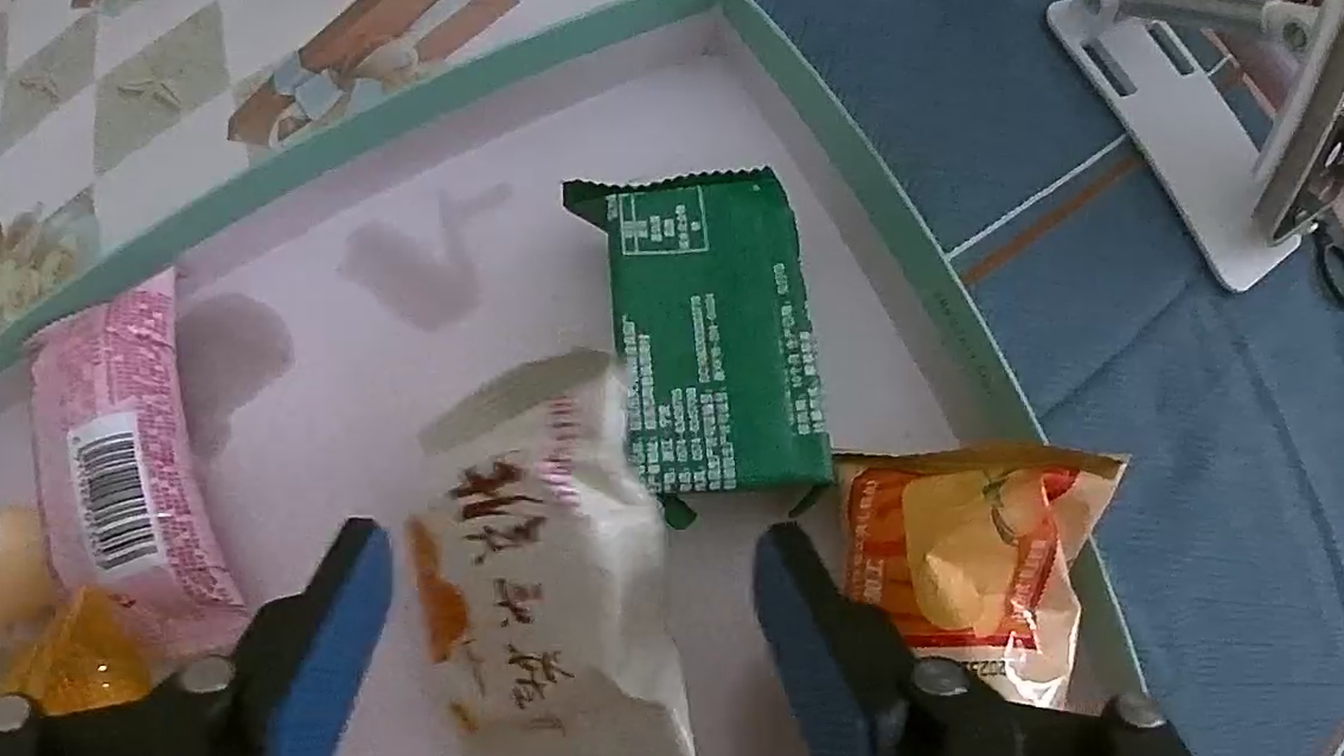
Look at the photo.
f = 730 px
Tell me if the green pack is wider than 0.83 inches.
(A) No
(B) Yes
B
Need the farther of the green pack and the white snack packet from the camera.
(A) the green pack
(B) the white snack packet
A
